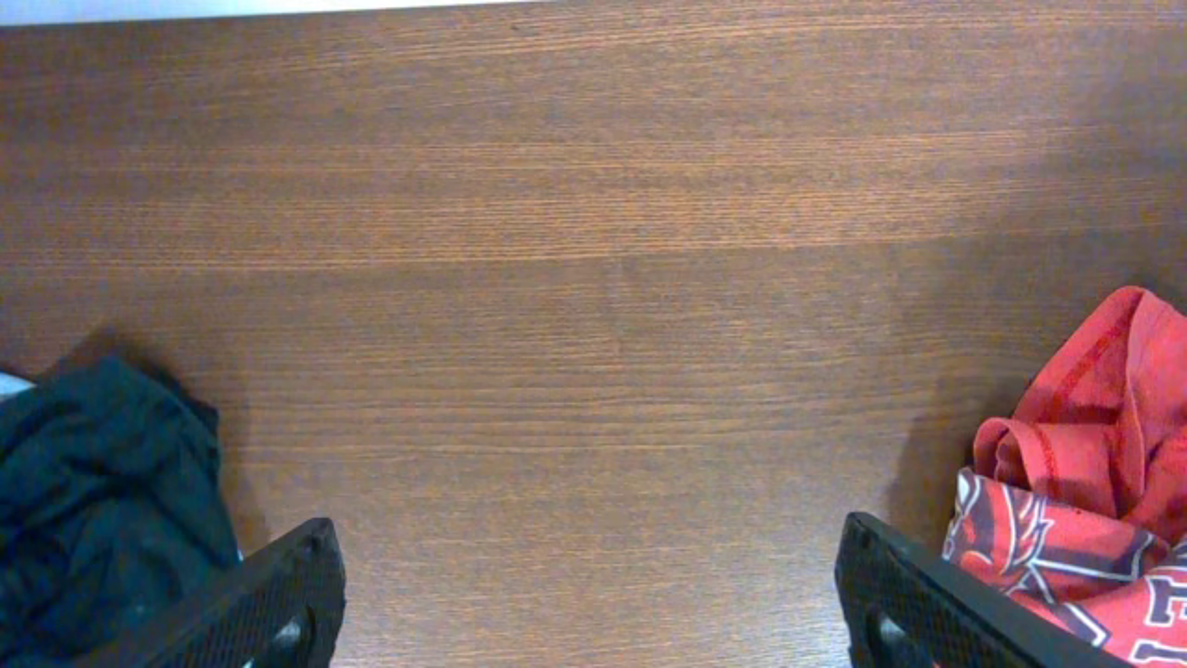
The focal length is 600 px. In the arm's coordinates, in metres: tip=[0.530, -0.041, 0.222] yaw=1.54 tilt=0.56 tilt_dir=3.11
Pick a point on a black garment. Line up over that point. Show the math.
Black garment: pixel (117, 537)
Spot straight below the gripper: (594, 441)
Gap right in the image ~ -0.232 m
Gap up in the image ~ -0.047 m
Image right, in the arm's axes = (cos(yaw), sin(yaw)) = (cos(1.54), sin(1.54)) = (0.031, 1.000)
Image up, in the arm's axes = (-sin(yaw), cos(yaw)) = (-1.000, 0.031)
Move = gap right * image right + gap up * image up = -0.232 * (0.031, 1.000) + (-0.047) * (-1.000, 0.031) = (0.040, -0.233) m
New position = tip + move = (0.530, -0.041) + (0.040, -0.233) = (0.570, -0.274) m
Distance to move = sqrt(0.040**2 + (-0.233)**2) = 0.236 m
Already lined up (within 0.02 m)? 0.236 >= 0.02, so no
